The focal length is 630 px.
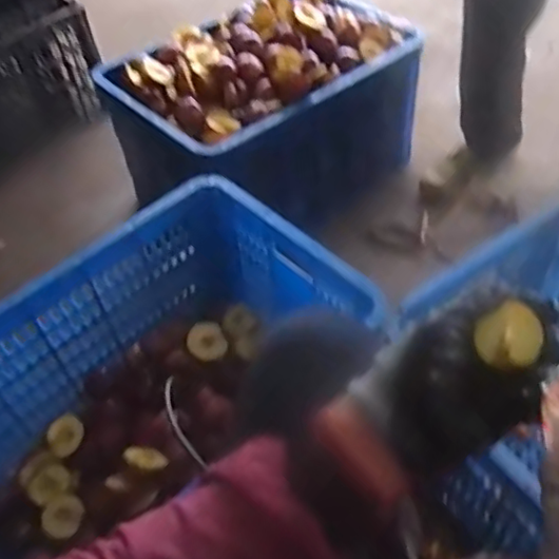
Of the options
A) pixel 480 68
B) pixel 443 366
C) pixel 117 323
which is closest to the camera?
pixel 443 366

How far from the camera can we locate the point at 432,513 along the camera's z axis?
0.854m

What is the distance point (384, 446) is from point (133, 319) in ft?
2.282

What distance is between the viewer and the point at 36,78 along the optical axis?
60.10 inches

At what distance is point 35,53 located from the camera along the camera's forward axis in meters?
1.468

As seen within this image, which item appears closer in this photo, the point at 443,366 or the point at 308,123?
the point at 443,366

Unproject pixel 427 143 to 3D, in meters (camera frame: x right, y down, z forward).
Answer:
(0.404, -0.370, 1.644)

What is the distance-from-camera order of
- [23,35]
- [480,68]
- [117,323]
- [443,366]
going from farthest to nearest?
[23,35], [480,68], [117,323], [443,366]

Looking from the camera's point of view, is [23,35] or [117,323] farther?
[23,35]

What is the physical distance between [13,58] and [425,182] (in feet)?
3.277

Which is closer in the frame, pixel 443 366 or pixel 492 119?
pixel 443 366

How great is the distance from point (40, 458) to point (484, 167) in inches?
39.15

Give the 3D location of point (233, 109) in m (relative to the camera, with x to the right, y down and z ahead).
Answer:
(-0.078, -0.302, 1.095)

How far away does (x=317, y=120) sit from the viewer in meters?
1.213

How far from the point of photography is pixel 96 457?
0.939 m

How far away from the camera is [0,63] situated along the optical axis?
4.875 feet

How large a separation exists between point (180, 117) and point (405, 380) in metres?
0.806

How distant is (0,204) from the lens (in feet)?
4.273

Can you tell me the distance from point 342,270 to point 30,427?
521 mm

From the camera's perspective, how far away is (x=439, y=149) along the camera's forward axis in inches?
64.26

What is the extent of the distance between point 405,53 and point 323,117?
0.203 m

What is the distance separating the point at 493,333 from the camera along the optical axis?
0.374m

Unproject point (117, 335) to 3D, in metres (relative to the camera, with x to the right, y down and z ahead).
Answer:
(-0.243, 0.082, 0.998)
